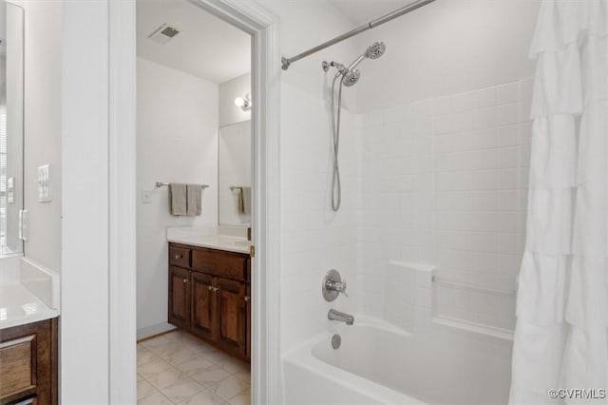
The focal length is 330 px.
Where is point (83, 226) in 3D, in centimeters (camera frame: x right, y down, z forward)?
(-68, 7, 100)

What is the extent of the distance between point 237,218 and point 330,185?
1575mm

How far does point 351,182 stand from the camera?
2.10 m

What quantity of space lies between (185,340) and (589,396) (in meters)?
2.77

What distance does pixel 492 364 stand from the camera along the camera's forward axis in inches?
62.2

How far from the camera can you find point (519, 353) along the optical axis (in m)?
1.08

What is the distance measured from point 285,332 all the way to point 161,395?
108 centimetres

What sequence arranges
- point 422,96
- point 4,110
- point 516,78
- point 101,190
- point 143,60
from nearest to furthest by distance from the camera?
point 101,190
point 4,110
point 516,78
point 422,96
point 143,60

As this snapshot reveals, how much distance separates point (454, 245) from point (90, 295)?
1681mm

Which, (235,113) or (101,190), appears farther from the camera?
(235,113)

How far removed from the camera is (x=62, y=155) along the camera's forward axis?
38.2 inches

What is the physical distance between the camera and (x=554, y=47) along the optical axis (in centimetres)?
107

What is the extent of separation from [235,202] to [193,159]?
0.62 metres

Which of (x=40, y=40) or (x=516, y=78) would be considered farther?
(x=516, y=78)

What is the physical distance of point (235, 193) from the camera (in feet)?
10.7

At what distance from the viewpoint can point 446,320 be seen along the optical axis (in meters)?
1.78

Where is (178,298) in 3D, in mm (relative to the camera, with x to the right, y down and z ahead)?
(-1138, 872, 2943)

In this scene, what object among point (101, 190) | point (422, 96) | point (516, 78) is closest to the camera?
point (101, 190)

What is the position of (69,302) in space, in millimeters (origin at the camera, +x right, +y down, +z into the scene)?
(-703, 301, 978)

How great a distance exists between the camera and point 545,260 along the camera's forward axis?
1053 millimetres

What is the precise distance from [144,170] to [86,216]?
2.12 meters

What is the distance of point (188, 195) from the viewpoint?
316cm
